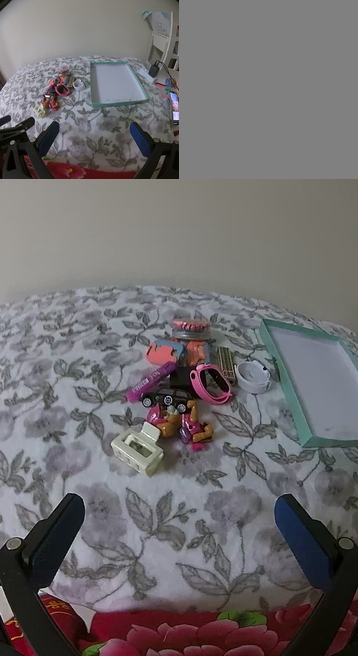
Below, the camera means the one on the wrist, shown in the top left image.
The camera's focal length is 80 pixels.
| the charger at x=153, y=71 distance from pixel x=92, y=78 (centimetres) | 33.3 |
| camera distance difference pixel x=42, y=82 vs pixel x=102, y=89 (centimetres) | 8.9 |
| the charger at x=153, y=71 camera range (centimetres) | 34.4 |
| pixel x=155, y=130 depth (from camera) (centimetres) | 20.9 |
